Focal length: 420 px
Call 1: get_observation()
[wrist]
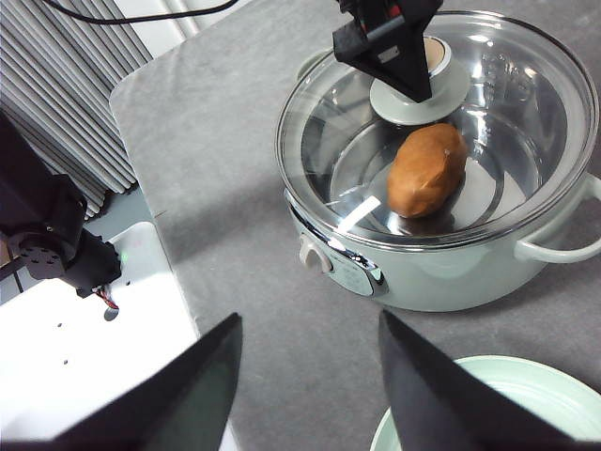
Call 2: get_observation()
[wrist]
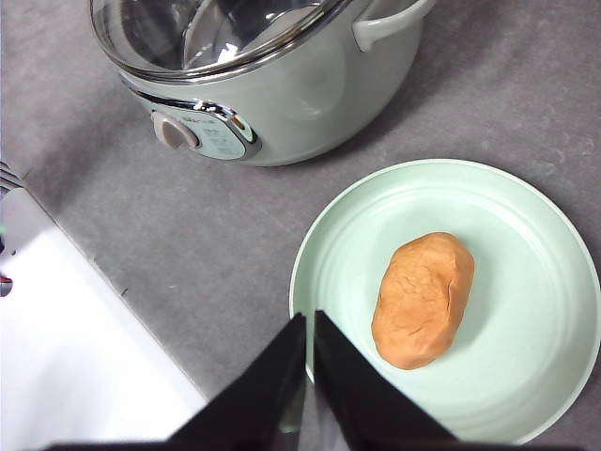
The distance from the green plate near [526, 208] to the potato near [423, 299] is 0.103 metres.
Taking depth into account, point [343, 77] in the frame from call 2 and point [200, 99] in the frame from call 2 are 0.097 metres apart.
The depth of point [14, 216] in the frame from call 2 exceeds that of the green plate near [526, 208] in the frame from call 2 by 0.183 metres.
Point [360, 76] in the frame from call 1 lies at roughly 0.407 metres from the camera.
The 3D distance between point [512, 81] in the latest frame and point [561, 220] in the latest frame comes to 0.133 metres.
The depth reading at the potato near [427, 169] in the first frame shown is 0.353 metres.
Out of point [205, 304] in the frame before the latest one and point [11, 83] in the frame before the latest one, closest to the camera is point [205, 304] in the frame before the latest one.
